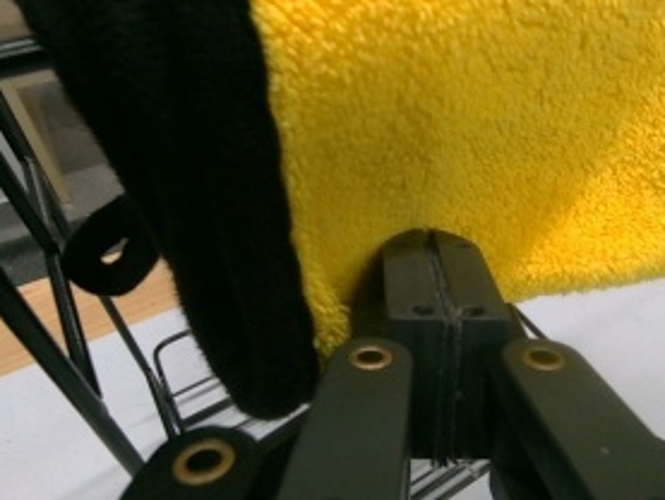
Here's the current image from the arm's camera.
i need the depth for the black cloth at (183, 162)
A rough figure will do.
Approx. 3 in.
